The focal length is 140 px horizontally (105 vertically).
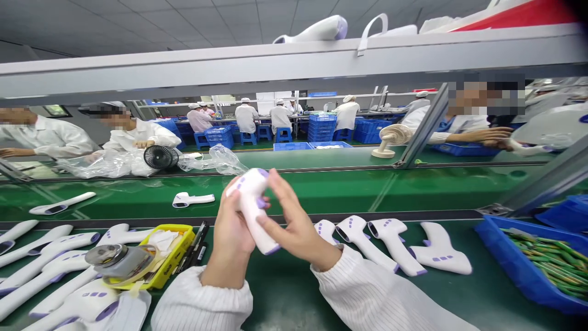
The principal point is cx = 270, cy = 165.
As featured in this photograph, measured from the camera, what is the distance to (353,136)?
12.519 ft

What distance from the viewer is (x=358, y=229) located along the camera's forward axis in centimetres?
35.9

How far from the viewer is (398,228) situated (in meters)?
0.361

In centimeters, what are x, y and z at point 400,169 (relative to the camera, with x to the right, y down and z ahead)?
(66.2, 2.4, 73.4)

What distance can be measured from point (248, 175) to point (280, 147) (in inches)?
61.52

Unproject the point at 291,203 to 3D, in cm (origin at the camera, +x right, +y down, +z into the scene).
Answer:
(2.7, 6.5, 18.8)

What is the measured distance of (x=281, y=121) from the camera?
336.2cm

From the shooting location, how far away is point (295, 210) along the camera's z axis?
184mm

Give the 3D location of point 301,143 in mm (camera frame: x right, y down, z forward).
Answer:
(386, -370, 1833)

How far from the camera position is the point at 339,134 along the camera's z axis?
12.413 feet

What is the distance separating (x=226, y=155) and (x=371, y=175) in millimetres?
925

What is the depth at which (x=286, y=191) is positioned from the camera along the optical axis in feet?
0.631

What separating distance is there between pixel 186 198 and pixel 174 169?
1.335 feet

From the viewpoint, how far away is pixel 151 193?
152.3 cm

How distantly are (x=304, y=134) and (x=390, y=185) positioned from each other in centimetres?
391.8

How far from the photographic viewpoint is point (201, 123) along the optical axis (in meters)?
3.421
